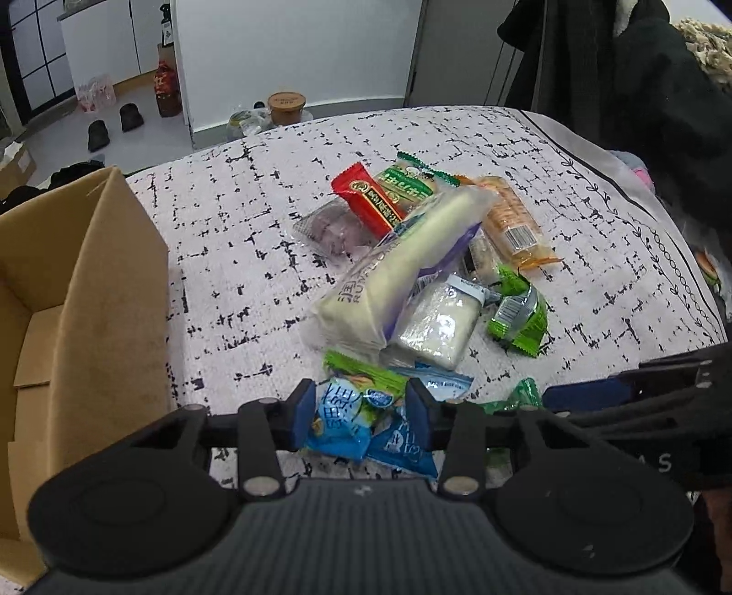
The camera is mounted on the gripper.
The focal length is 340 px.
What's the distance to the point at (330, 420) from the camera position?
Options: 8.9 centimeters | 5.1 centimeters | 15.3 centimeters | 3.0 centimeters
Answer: 15.3 centimeters
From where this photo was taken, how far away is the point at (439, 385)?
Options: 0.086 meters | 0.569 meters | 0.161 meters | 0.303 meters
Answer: 0.161 meters
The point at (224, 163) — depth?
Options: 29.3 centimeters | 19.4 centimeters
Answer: 29.3 centimeters
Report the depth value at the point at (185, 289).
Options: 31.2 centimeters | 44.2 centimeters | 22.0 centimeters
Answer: 22.0 centimeters
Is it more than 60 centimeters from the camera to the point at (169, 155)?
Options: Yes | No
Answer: Yes
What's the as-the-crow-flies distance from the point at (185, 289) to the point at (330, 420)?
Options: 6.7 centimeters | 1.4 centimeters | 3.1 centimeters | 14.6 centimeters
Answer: 14.6 centimeters
